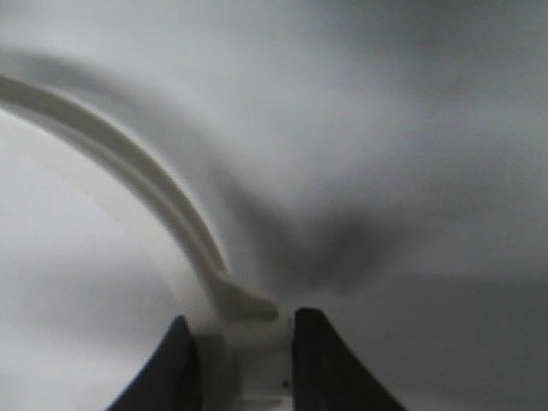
- range to point column 304, row 391 (centimetres): 8.5
- point column 299, row 33 range from camera (centimetres): 11.6
- point column 345, row 12 depth value (centimetres): 11.4
